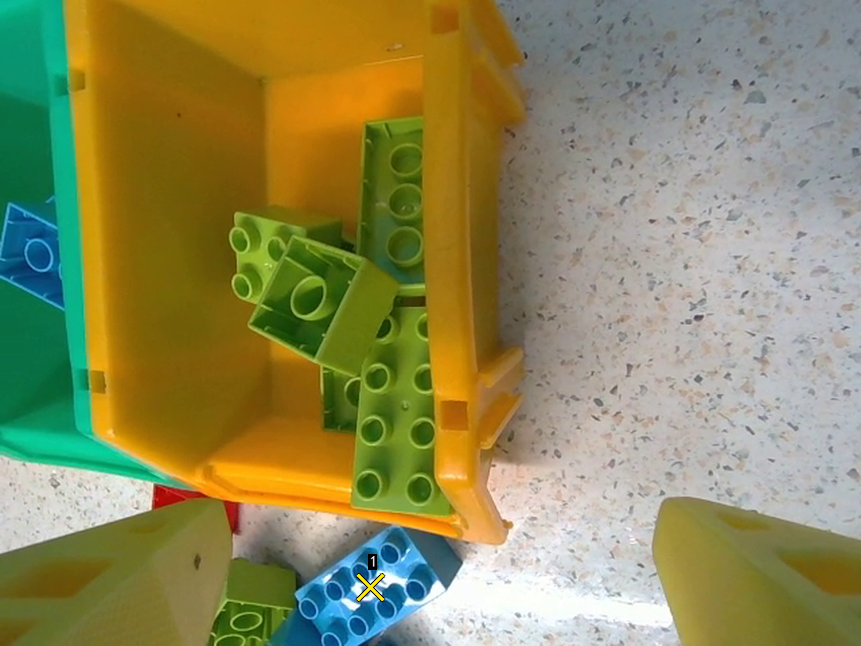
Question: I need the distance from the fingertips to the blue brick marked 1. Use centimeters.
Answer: 13.3

